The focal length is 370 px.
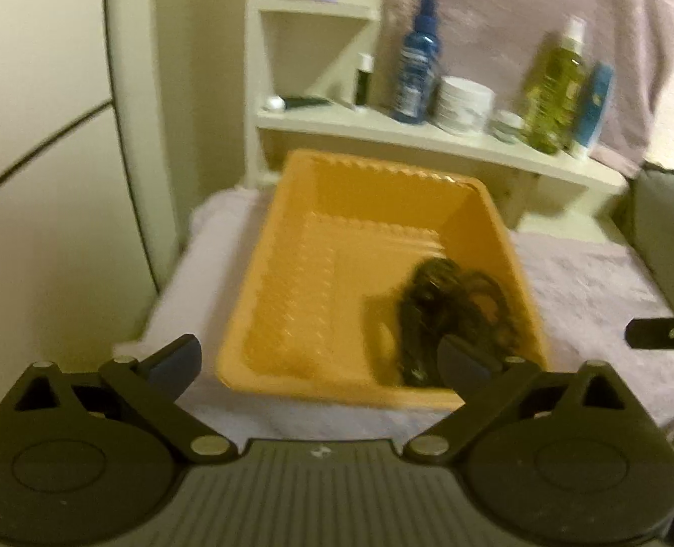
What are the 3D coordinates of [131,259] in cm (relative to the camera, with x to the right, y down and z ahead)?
(-33.3, -2.0, 54.5)

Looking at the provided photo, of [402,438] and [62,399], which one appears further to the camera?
[402,438]

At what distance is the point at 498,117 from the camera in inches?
15.57

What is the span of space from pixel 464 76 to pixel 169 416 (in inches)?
18.06

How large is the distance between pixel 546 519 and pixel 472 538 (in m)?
0.012

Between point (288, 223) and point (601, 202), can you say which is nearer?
point (288, 223)

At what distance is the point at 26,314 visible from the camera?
1.003ft

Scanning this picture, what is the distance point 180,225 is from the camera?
1.919 feet

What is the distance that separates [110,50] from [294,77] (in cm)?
25.7

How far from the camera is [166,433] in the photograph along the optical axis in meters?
0.062

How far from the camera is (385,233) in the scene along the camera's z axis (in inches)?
15.52

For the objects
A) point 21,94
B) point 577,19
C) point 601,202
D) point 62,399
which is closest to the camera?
point 62,399

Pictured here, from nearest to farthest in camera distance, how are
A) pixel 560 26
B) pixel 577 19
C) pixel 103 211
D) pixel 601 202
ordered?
pixel 577 19 → pixel 560 26 → pixel 103 211 → pixel 601 202

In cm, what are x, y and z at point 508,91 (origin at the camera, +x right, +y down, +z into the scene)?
(21.8, -22.3, 39.5)

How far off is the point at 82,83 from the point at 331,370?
426 millimetres

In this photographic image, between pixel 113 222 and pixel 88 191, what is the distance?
0.271 feet

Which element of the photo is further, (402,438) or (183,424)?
(402,438)

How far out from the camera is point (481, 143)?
0.387 metres

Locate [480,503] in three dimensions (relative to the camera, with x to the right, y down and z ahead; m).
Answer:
(0.022, 0.035, 0.046)

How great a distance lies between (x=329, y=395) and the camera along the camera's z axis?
192 millimetres

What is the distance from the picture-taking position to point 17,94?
9.22 inches

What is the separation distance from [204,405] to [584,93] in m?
0.551

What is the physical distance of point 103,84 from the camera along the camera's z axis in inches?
14.55
